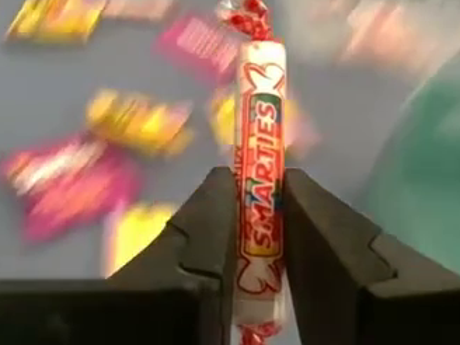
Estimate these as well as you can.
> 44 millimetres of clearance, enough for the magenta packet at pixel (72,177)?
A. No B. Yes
A. No
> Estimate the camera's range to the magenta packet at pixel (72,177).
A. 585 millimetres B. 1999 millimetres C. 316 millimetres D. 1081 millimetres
C. 316 millimetres
